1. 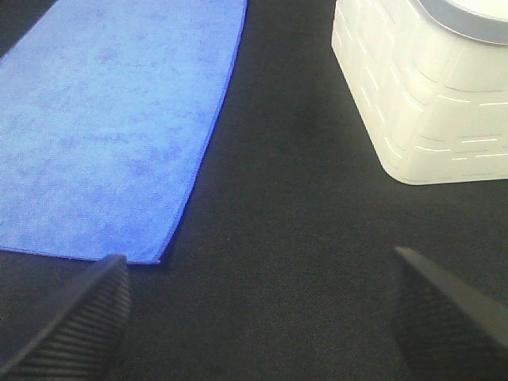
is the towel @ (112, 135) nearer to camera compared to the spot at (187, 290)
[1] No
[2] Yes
[1] No
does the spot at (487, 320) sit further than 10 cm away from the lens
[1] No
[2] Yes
[1] No
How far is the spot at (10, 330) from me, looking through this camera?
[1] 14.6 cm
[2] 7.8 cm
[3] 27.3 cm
[2] 7.8 cm
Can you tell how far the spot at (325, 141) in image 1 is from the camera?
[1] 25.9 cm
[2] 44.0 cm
[2] 44.0 cm
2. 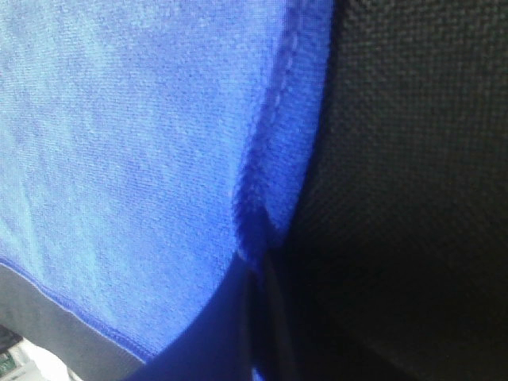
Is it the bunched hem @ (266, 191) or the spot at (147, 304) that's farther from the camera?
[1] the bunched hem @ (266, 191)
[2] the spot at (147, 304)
[2] the spot at (147, 304)
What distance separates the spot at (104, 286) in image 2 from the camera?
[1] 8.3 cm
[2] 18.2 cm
[2] 18.2 cm
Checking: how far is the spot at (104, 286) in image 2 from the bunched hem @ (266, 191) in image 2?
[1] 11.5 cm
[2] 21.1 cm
[1] 11.5 cm
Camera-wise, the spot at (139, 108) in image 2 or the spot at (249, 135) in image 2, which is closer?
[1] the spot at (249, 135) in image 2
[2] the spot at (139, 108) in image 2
[1] the spot at (249, 135) in image 2
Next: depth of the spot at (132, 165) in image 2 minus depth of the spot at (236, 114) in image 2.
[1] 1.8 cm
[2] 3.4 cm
[2] 3.4 cm
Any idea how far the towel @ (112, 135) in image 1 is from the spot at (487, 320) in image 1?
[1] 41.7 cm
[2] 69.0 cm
[1] 41.7 cm
